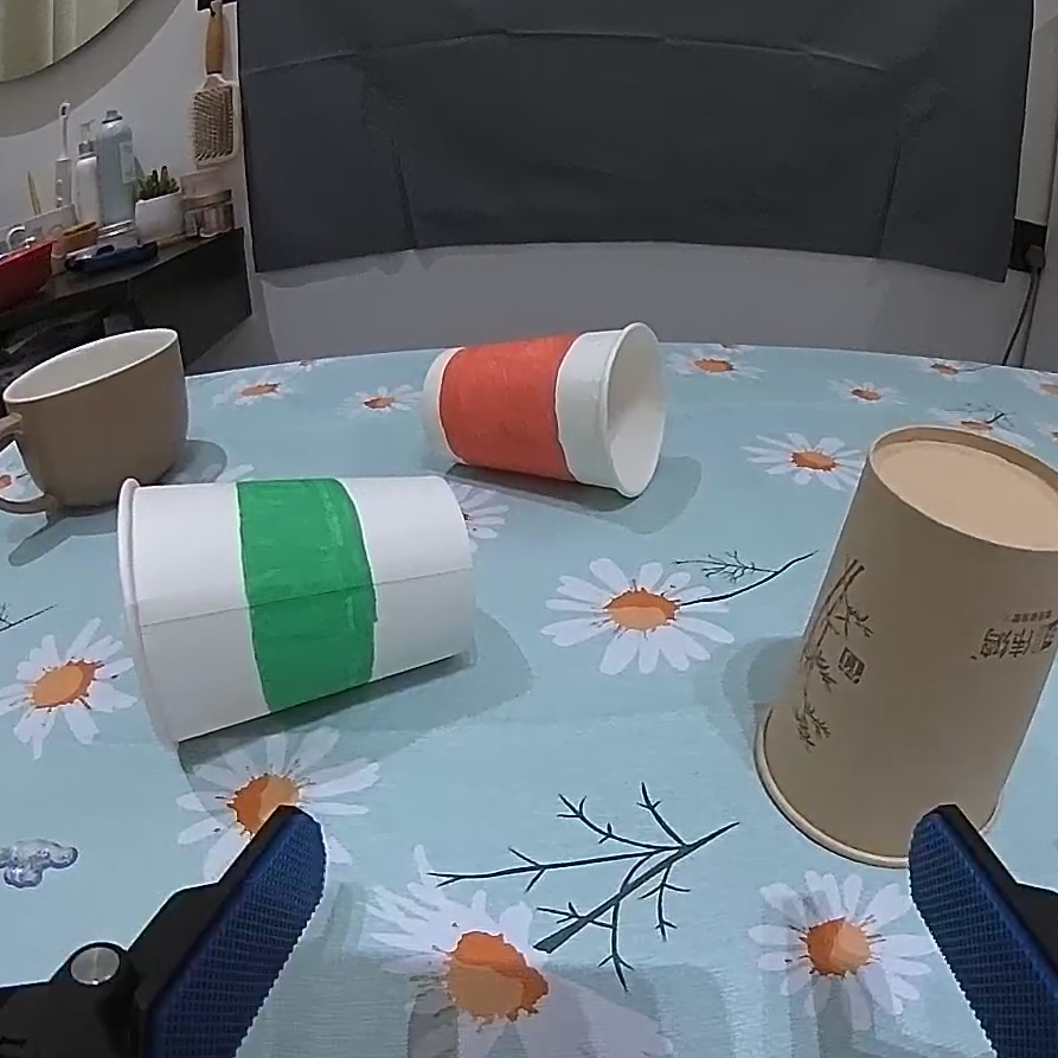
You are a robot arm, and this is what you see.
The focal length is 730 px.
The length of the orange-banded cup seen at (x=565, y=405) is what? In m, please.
0.11 meters
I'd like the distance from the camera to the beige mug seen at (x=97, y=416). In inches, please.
10 inches
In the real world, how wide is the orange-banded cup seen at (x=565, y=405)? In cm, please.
6 centimeters
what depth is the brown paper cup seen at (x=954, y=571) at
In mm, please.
123 millimeters
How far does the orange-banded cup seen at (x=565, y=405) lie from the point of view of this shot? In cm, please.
27 centimeters
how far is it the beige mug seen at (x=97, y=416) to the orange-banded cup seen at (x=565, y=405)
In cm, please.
22 centimeters
